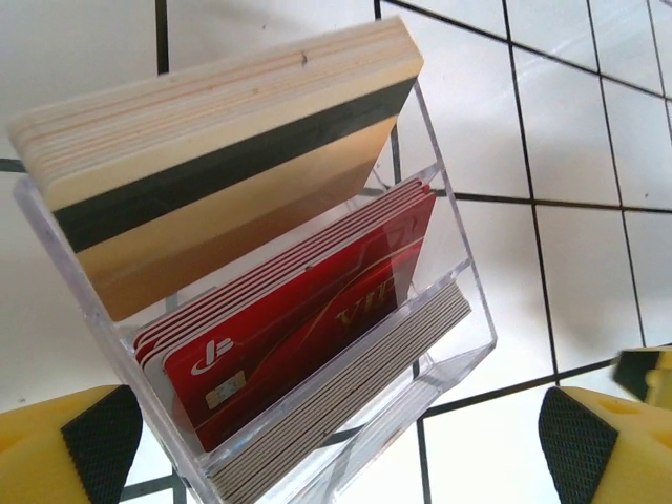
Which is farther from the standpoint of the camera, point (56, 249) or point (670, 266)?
point (670, 266)

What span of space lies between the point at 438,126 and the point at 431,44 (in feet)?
0.15

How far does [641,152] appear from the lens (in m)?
0.32

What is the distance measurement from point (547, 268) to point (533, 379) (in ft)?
0.21

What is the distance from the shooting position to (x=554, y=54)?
276mm

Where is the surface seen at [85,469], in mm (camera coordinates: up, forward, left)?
(-39, 75, 45)

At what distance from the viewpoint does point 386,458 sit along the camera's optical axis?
0.17 m

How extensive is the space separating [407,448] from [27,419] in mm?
144

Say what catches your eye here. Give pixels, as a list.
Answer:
- clear tray (462, 326)
- red cards (315, 294)
- grey cards (357, 404)
- credit cards (305, 315)
- tan cards (231, 168)

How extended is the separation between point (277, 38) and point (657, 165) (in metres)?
0.32

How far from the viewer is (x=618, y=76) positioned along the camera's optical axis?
316 mm

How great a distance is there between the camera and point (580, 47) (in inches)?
11.55

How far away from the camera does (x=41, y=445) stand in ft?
0.21

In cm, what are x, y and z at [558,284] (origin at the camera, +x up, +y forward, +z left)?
(-1.7, 24.2, -13.1)

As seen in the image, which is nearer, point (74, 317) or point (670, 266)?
point (74, 317)

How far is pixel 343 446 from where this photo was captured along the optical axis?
0.524 feet

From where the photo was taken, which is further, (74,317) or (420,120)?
(420,120)

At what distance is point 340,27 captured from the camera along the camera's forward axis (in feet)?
0.62
